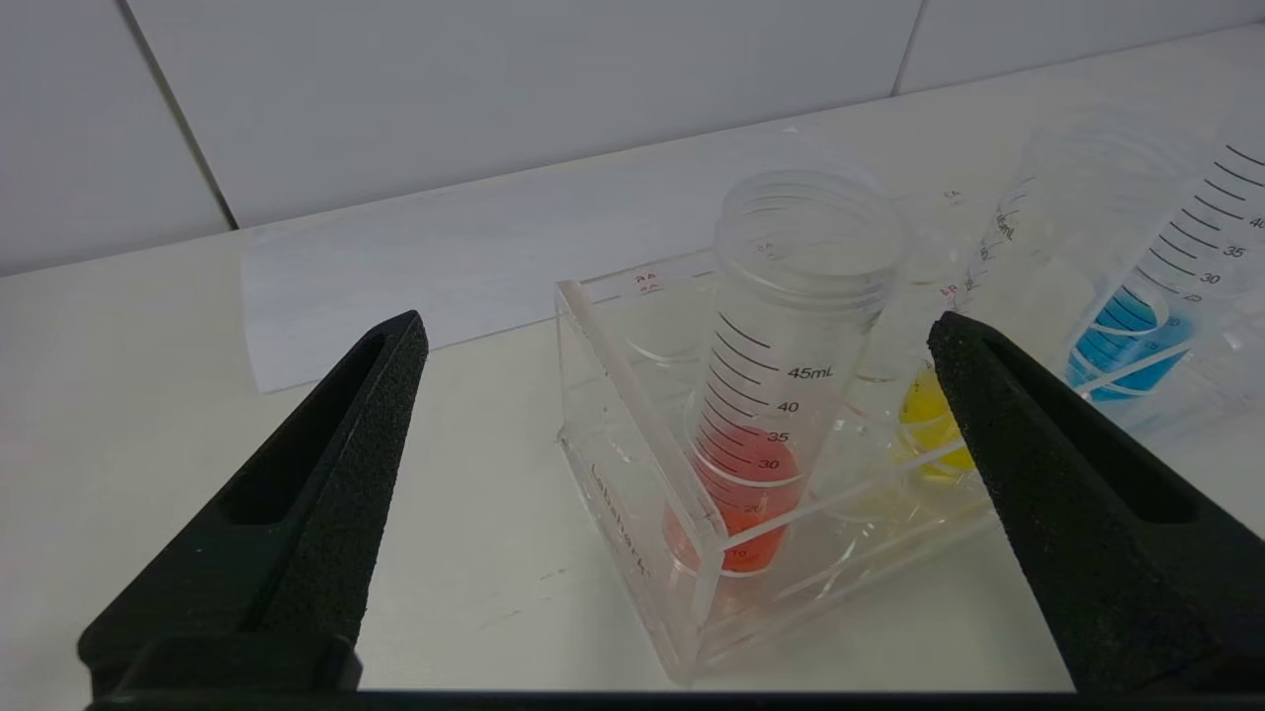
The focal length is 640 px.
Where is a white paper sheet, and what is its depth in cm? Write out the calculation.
Position in the image: (459, 253)
Endpoints: (245, 314), (848, 157)
Apparent span = sqrt((848 - 245)^2 + (314 - 157)^2) = 623 px
True span: about 30.9 cm
Distance from the camera = focal length * true span / apparent span = 640 * 30.9 / 623 = 31.7 cm
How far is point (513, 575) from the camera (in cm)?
19.3
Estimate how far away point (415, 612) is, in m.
0.184
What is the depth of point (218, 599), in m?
0.063
